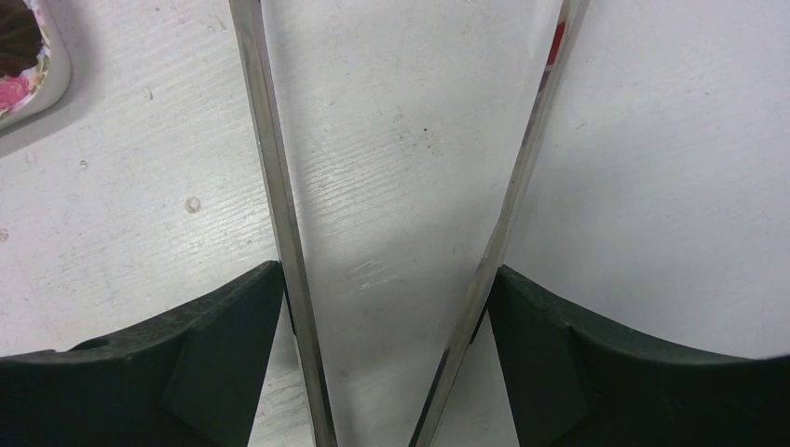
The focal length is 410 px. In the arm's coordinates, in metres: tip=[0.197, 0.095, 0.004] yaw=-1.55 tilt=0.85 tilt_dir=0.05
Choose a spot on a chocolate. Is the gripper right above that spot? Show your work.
Chocolate: at (20, 33)
Where the gripper would land: (384, 271)
Error right in the picture ≈ -0.133 m
Error up in the picture ≈ 0.088 m
Picture right, in the arm's axes = (cos(yaw), sin(yaw)) = (cos(-1.55), sin(-1.55)) = (0.021, -1.000)
Picture up, in the arm's axes = (-sin(yaw), cos(yaw)) = (1.000, 0.021)
Move = error right · picture right + error up · picture up = -0.133 · (0.021, -1.000) + 0.088 · (1.000, 0.021) = (0.085, 0.135) m
Goal = tip + move = (0.197, 0.095) + (0.085, 0.135) = (0.282, 0.230) m
Length of the move = √(0.085² + 0.135²) = 0.160 m
Lined up (within 0.02 m)? 0.160 ≥ 0.02, so no
